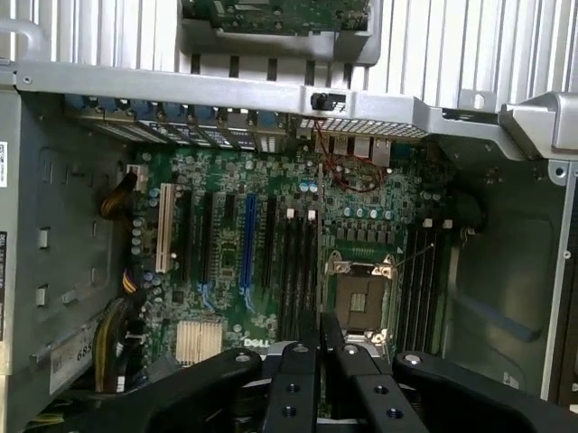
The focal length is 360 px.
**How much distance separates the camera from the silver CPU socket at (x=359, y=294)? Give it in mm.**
363

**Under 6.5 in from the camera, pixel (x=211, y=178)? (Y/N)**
N

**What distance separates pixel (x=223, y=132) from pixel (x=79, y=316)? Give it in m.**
0.186

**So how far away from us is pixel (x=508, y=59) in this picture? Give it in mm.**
378

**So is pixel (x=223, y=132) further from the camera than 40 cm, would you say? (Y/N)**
N

